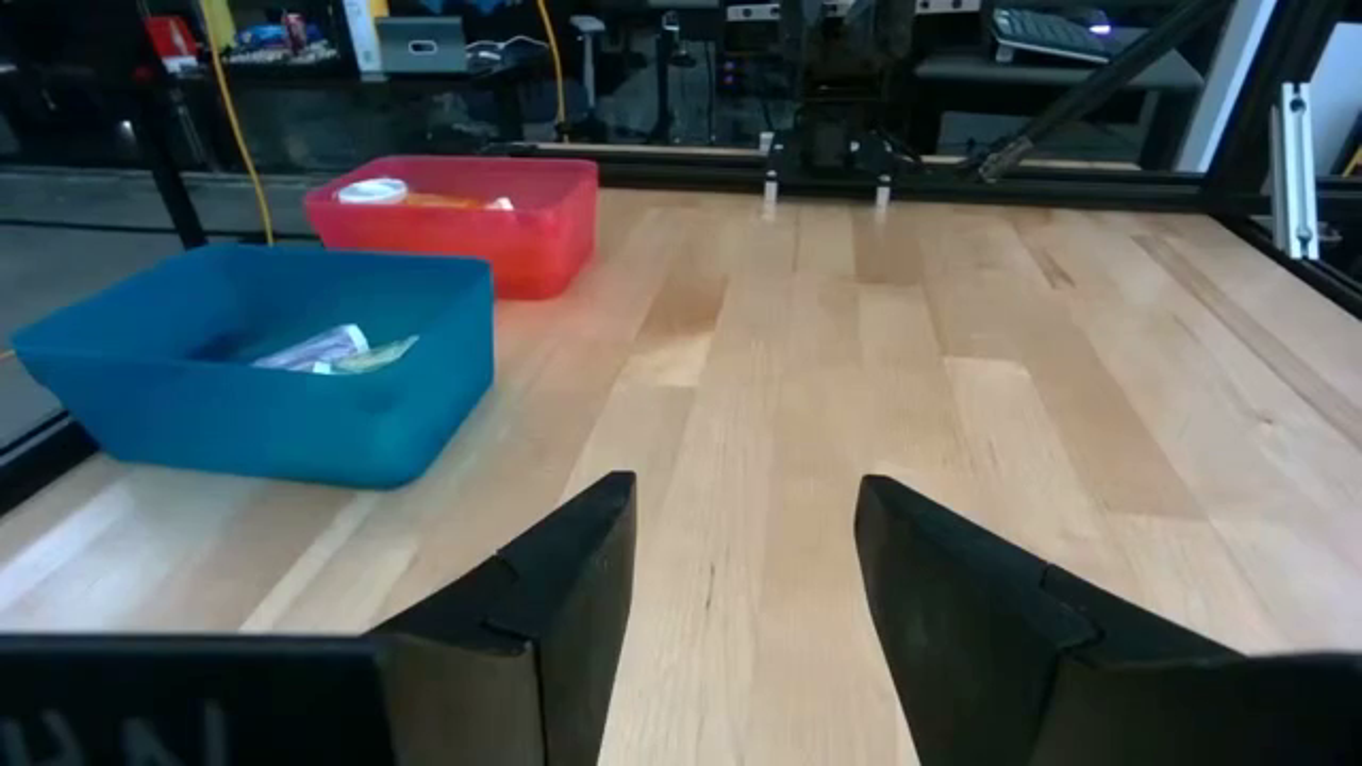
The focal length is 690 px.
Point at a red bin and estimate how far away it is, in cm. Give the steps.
Pixel: (522, 211)
Endpoints: (308, 221), (593, 231)
Size in the image = √((593 - 308)² + (231 - 221)²) = 285 px
Physical size ≈ 19.8 cm
Depth = focal length × physical size / size in the image = 690 × 19.8 / 285 = 47.9 cm
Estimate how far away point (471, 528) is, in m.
0.296
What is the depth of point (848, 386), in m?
0.389
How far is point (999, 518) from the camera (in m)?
0.298
